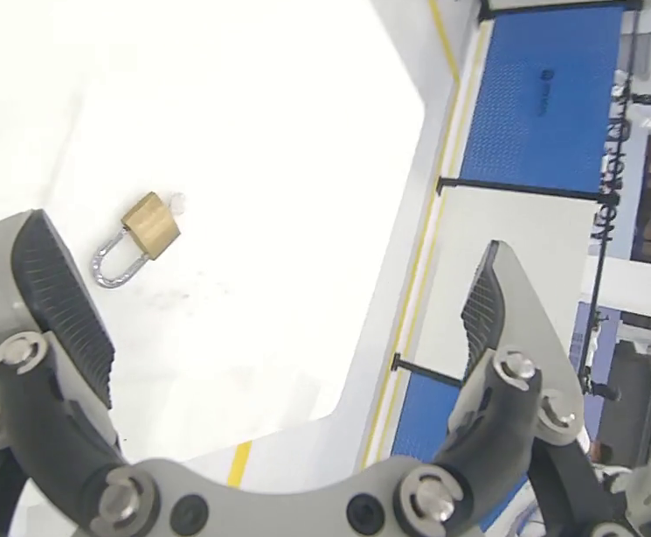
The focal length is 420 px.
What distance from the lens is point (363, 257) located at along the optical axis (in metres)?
0.726

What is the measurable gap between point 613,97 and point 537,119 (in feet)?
1.834

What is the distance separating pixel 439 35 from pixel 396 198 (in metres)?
2.632

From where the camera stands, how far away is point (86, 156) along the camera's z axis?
0.868 feet

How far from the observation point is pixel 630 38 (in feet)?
10.667

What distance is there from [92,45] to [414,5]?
2.656 m

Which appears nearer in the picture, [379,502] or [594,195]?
[379,502]

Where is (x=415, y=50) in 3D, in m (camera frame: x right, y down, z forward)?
(0.573, -1.370, 2.554)

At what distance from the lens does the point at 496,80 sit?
11.517ft

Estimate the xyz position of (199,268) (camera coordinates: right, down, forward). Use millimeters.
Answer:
(-118, 1, 388)

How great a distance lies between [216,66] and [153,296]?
0.677 ft

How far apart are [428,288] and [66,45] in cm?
353.7

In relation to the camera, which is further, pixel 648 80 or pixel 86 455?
pixel 648 80

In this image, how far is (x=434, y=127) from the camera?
322.9cm

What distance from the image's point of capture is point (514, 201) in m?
3.420

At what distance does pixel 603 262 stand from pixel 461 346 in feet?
3.866

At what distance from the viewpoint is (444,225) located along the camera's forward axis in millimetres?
3634

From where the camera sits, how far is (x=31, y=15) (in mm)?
211

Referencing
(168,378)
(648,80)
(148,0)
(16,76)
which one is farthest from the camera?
(648,80)

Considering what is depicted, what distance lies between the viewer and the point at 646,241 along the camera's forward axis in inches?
226.11

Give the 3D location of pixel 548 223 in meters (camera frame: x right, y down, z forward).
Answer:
(1.701, -0.347, 3.293)

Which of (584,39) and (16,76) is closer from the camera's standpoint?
(16,76)

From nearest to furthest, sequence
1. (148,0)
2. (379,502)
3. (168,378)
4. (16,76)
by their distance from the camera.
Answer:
1. (379,502)
2. (16,76)
3. (148,0)
4. (168,378)
